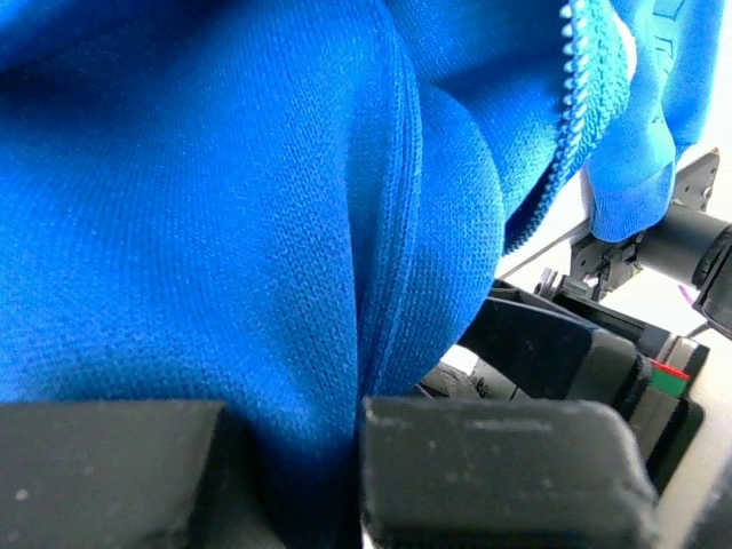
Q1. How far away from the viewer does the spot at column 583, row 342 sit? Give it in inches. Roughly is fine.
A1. 4

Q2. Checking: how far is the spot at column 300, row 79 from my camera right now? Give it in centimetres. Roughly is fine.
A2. 9

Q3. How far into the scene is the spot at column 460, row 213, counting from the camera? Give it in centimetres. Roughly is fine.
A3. 9

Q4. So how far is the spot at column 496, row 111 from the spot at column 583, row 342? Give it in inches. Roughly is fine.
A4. 2

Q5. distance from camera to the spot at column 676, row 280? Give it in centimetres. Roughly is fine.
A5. 37

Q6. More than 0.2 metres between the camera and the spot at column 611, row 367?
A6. No

